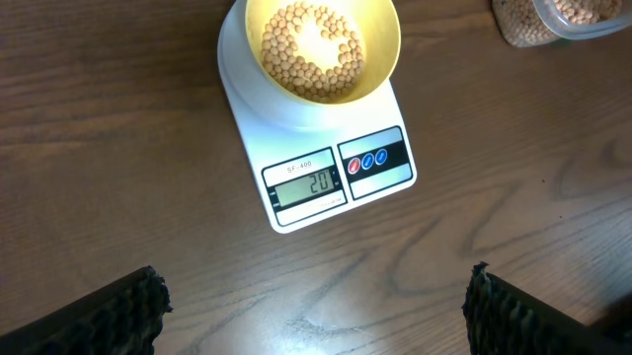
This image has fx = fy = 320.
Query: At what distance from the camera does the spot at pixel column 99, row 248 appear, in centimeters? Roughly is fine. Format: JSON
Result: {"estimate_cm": 27}
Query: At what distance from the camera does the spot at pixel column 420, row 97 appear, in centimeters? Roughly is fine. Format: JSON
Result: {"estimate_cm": 34}
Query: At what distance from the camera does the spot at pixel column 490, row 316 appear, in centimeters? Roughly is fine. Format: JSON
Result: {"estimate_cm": 9}
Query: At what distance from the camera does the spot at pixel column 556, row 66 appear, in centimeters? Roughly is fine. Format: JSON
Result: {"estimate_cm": 39}
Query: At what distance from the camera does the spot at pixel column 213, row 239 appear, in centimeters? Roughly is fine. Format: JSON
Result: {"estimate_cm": 29}
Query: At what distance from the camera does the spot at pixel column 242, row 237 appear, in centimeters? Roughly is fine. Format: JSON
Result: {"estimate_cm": 29}
